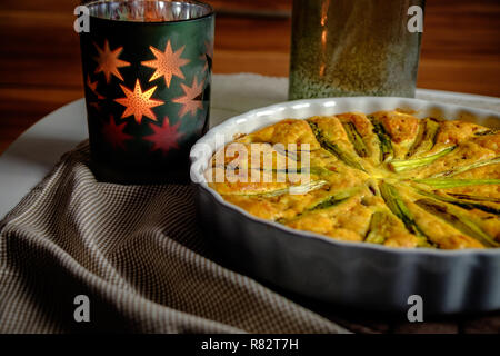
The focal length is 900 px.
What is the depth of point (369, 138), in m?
0.782
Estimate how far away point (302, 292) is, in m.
0.621
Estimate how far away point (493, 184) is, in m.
0.710
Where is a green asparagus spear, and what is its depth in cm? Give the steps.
Location: (418, 160)
Edge pixels: (391, 168), (455, 147)
Apparent span = √((455 − 391)² + (168 − 147)²) = 67 px
True span ≈ 5.5 cm
Distance from the camera = focal length × true span ÷ apparent span = 900 × 5.5 ÷ 67 = 73.9 cm
